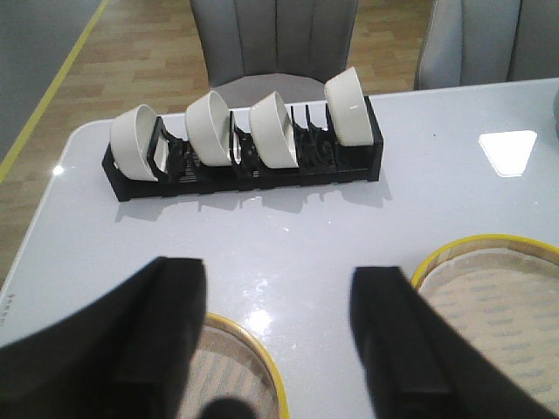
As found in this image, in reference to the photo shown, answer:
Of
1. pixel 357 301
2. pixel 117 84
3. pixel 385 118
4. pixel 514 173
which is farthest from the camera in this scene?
pixel 117 84

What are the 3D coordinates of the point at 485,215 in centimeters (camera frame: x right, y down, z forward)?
(28.8, 3.5, 60.5)

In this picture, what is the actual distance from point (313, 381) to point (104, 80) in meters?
2.594

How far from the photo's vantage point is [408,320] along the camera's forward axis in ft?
0.289

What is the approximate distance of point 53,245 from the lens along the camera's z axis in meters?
0.611

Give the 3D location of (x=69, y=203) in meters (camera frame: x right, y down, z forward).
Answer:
(-0.326, 0.021, 0.667)

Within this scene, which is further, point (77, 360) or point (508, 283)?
point (508, 283)

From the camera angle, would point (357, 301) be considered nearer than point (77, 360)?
No

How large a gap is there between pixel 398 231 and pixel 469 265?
111 mm

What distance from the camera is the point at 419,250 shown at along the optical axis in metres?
0.569

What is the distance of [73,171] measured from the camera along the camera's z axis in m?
0.718

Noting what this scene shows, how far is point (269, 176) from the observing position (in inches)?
25.67

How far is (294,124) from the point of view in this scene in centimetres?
69.5

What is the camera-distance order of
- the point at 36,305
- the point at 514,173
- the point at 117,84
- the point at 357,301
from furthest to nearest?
the point at 117,84 → the point at 514,173 → the point at 36,305 → the point at 357,301

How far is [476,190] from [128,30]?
121.94 inches

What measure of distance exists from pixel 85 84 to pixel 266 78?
1661 mm

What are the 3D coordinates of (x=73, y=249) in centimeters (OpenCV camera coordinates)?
(-28.9, 8.3, 60.5)

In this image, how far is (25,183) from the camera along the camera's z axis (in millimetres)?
1995

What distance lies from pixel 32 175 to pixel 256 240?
1.839 metres

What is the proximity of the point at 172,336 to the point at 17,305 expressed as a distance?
56.7 cm

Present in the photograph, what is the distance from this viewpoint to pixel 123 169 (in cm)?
62.8

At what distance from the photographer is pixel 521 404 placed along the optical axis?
0.215 ft

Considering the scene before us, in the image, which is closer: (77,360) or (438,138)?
(77,360)
